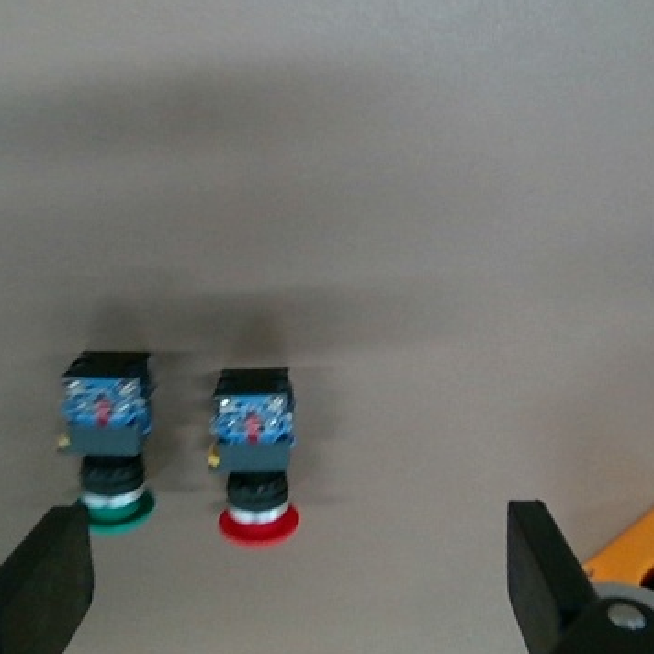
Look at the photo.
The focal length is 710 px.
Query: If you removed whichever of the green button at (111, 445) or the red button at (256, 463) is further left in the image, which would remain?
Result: the red button
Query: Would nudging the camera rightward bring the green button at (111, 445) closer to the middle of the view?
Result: no
